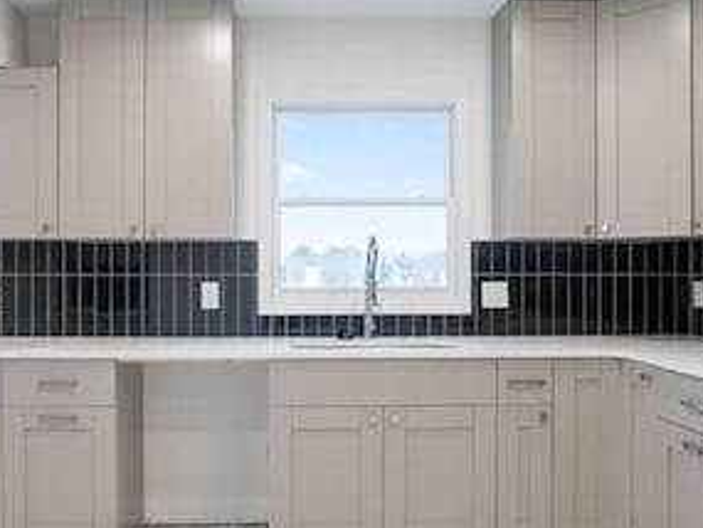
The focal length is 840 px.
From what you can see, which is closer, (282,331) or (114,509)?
(114,509)

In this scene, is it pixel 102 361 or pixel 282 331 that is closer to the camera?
pixel 102 361

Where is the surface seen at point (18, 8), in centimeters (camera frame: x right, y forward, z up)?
(-156, 377, 119)

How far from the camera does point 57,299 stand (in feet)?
12.8

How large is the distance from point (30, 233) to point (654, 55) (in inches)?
110

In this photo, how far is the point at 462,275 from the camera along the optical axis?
13.4 ft

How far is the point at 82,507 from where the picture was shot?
3281 millimetres

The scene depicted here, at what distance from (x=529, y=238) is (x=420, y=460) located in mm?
1124

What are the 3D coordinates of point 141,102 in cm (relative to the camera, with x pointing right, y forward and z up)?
(-93, 363, 71)

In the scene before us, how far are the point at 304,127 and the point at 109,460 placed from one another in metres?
1.82

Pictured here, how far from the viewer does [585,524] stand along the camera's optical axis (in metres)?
3.47

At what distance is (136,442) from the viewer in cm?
380

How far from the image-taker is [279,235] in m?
4.08

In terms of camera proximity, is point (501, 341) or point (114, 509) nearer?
point (114, 509)

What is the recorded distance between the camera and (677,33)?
141 inches

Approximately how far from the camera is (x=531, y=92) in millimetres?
3775

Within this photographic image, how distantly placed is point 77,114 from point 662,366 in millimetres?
2573

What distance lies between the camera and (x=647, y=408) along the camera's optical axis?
10.6 feet

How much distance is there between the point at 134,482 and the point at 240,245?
1.18 meters

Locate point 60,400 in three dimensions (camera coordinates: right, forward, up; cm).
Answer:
(-116, 328, -54)

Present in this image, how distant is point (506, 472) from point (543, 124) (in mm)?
1502
